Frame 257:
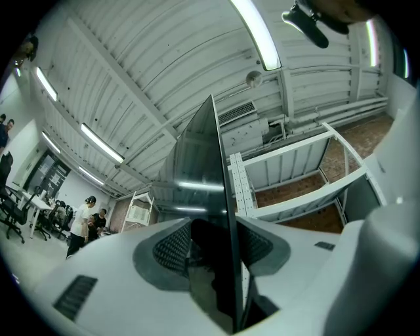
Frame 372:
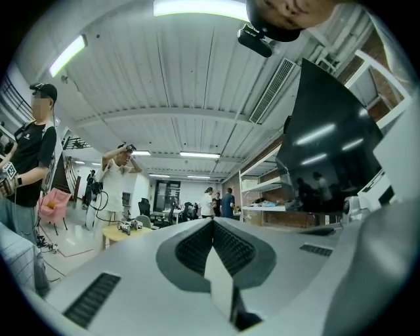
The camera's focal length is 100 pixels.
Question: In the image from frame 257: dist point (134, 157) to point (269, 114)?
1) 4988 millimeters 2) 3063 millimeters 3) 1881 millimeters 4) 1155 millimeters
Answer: 2

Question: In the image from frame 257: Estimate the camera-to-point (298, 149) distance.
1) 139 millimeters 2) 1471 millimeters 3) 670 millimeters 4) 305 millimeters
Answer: 3

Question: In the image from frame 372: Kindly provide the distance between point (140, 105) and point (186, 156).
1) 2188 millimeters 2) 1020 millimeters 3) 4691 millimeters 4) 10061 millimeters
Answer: 1

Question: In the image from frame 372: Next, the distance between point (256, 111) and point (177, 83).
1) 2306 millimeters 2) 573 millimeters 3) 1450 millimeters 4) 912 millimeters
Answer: 3

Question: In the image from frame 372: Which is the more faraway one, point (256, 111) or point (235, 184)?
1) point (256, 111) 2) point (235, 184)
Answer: 2

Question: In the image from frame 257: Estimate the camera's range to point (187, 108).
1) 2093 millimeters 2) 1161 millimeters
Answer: 2

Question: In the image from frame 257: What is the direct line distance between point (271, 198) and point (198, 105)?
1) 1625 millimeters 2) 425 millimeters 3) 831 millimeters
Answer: 1

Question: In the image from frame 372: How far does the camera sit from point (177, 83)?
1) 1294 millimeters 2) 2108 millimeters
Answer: 1

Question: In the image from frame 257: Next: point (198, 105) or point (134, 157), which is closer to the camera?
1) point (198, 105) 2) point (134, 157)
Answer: 1

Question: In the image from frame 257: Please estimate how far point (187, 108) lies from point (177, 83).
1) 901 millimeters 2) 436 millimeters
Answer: 2

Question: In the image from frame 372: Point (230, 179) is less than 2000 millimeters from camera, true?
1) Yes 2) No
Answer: 2

